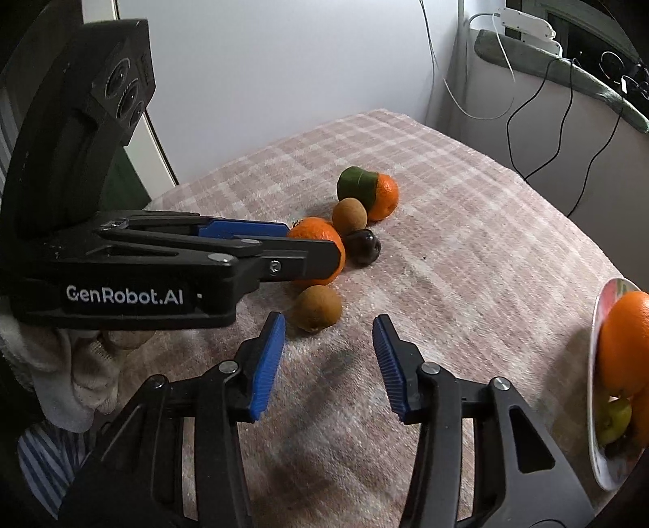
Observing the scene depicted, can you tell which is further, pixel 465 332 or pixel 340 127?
pixel 340 127

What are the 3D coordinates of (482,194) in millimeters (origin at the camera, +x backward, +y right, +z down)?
(-210, 157, -62)

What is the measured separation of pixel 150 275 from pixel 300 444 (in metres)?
0.107

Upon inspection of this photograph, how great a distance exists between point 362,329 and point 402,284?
42mm

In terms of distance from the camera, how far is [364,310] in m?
0.148

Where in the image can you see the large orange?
[321,234]

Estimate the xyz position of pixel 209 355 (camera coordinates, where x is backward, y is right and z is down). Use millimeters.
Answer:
(-132, -71, 60)

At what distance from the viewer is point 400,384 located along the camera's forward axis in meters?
0.072

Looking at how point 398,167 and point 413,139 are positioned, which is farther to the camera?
point 413,139

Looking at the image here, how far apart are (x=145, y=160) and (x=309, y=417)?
317 mm

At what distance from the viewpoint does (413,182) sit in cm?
22.5

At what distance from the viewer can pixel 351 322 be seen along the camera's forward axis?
5.63 inches

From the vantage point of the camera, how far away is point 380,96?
0.377 metres

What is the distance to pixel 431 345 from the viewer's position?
129 mm

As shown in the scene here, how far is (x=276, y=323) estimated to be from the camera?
0.109 m

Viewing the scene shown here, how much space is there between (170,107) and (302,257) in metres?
0.274

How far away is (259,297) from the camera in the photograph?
0.159 meters

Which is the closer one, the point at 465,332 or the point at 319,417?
the point at 319,417
